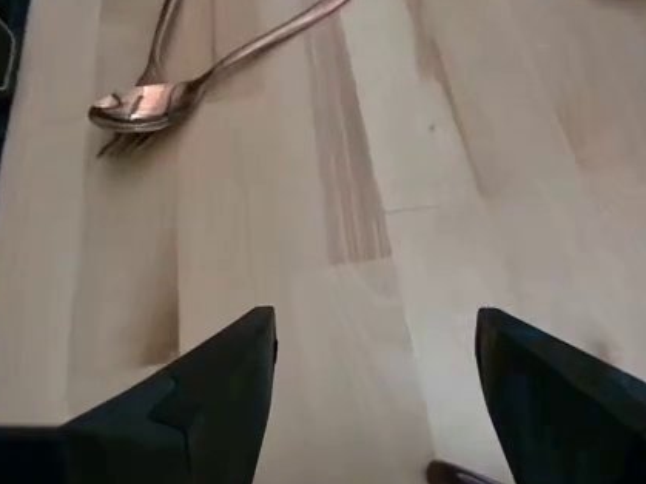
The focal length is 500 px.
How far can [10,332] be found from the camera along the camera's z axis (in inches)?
8.34

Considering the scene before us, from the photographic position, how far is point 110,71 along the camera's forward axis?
0.272m

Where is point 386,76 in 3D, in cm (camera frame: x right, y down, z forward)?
(3.3, -8.6, 25.7)

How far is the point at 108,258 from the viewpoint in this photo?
224 millimetres

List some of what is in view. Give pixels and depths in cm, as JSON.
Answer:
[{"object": "fork", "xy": [198, 84], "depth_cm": 26.0}]

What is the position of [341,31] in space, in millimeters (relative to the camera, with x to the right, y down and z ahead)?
(10, -115, 272)

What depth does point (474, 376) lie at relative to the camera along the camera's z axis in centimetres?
19.1

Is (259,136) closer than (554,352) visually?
No

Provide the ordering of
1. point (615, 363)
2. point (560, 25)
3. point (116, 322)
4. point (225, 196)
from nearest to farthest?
1. point (615, 363)
2. point (116, 322)
3. point (225, 196)
4. point (560, 25)

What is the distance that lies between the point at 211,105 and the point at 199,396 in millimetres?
214

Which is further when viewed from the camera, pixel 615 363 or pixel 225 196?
pixel 225 196

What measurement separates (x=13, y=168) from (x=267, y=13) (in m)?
0.158

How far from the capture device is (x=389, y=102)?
249 millimetres

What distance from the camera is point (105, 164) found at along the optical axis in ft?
0.805

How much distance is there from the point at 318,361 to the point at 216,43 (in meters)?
0.183

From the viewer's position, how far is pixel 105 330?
209 mm

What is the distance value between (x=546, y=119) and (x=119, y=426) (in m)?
0.237

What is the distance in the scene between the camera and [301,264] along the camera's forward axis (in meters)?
0.216
